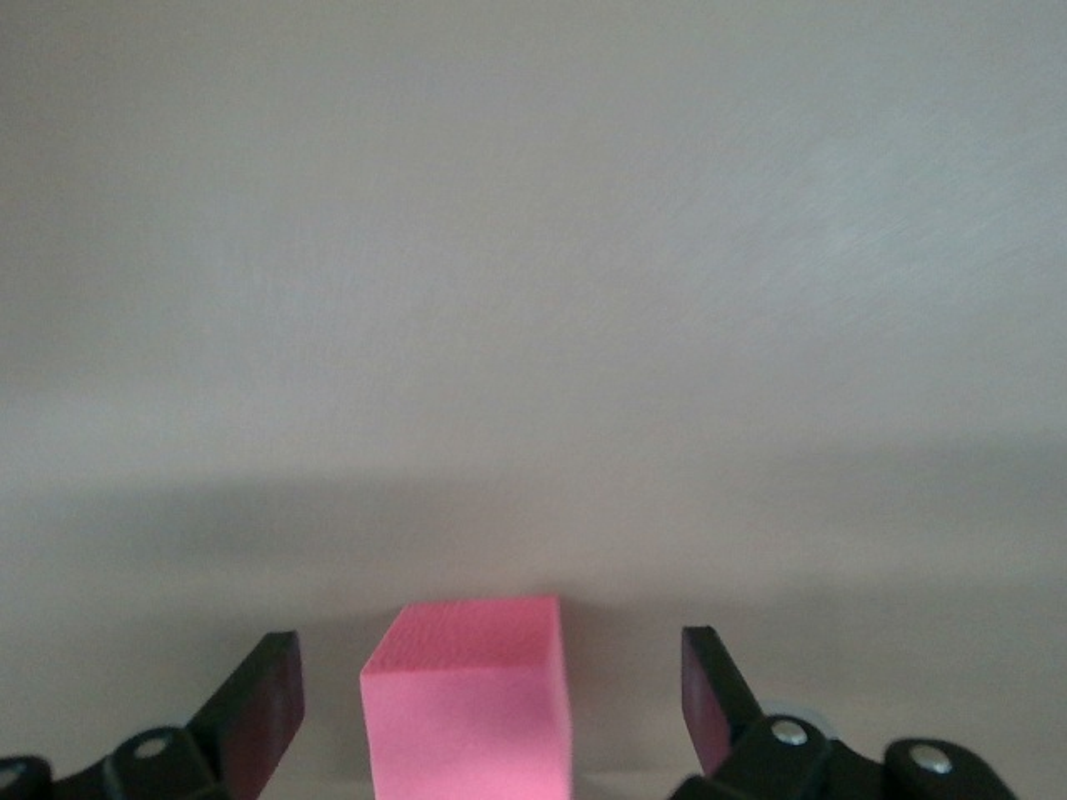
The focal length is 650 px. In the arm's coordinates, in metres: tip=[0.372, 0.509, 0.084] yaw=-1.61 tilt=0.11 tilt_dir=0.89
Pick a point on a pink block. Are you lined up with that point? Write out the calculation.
Pink block: pixel (464, 679)
Spot straight below the gripper: (527, 542)
Error right in the picture ≈ -0.013 m
Error up in the picture ≈ -0.024 m
Picture right, in the arm's axes = (cos(yaw), sin(yaw)) = (cos(-1.61), sin(-1.61)) = (-0.039, -0.999)
Picture up, in the arm's axes = (-sin(yaw), cos(yaw)) = (0.999, -0.039)
Move = error right × picture right + error up × picture up = -0.013 × (-0.039, -0.999) + (-0.024) × (0.999, -0.039) = (-0.023, 0.014) m
Target = tip + move = (0.372, 0.509) + (-0.023, 0.014) = (0.349, 0.523) m
Length of the move = √((-0.023)² + 0.014²) = 0.027 m
Lined up (within 0.02 m)? 0.027 ≥ 0.02, so no
